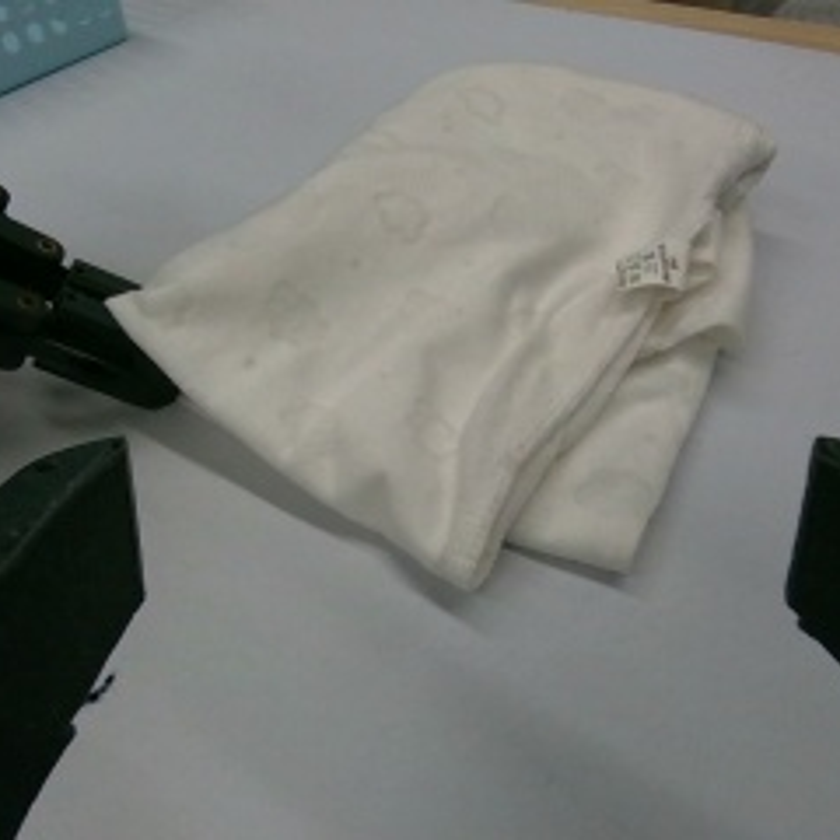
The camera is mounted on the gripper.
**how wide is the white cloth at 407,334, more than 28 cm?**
no

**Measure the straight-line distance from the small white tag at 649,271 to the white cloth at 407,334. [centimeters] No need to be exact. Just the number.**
7

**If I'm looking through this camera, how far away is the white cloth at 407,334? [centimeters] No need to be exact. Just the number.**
20

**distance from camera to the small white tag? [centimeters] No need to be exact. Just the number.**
20

